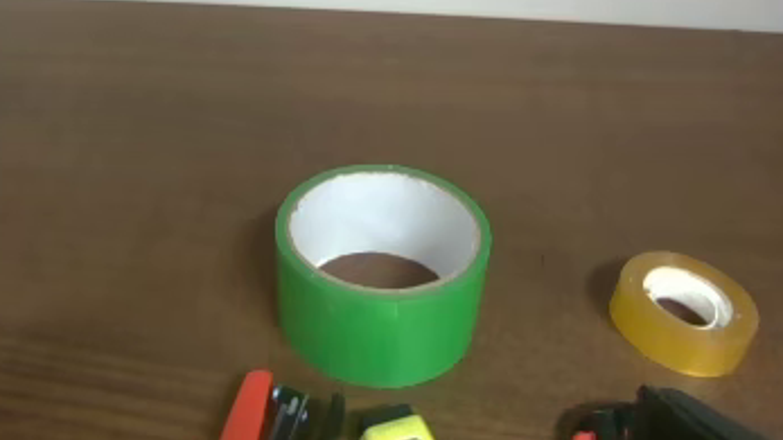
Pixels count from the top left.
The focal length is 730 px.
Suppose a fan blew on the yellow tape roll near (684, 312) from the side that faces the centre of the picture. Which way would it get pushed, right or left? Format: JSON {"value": "right"}
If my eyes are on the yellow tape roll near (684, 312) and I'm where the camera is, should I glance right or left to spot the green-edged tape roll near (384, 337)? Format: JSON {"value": "left"}
